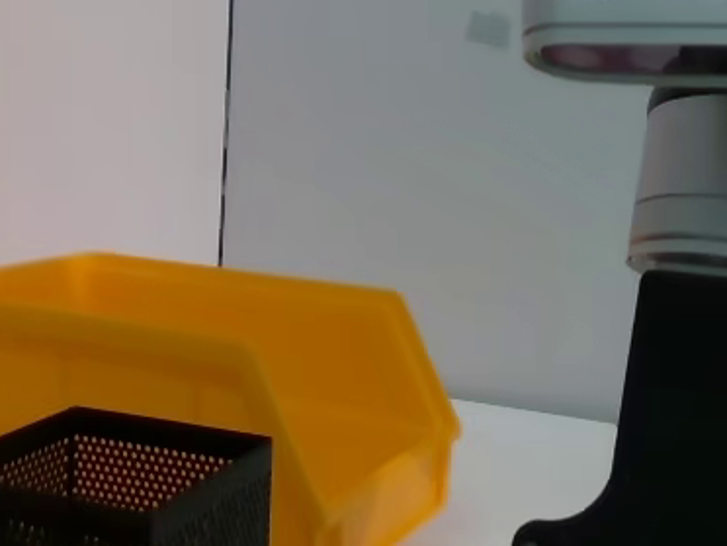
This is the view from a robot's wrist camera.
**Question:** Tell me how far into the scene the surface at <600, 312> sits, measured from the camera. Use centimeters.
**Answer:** 82.2 cm.

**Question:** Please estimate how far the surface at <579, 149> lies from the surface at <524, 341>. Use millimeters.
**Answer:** 140 mm.

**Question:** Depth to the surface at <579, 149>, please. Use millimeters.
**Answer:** 812 mm.

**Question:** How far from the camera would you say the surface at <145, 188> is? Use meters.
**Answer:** 0.809 m.

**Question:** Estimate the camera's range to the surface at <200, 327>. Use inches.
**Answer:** 23.5 in.

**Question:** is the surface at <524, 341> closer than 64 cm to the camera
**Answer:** No.

